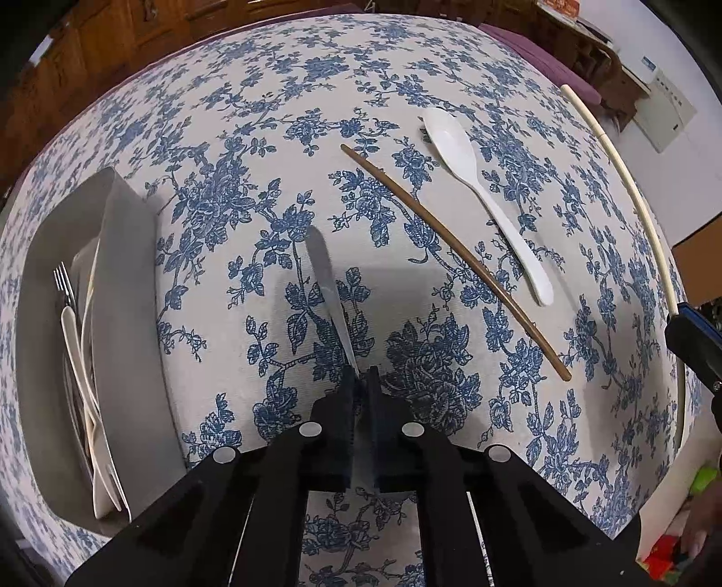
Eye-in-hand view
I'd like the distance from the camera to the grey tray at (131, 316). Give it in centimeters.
10.8
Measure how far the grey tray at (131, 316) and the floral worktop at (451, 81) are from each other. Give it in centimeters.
34.0
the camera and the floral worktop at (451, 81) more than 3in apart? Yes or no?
yes
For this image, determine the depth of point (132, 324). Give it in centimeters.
10.7
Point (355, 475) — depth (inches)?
4.6
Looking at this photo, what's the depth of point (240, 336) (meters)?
0.133
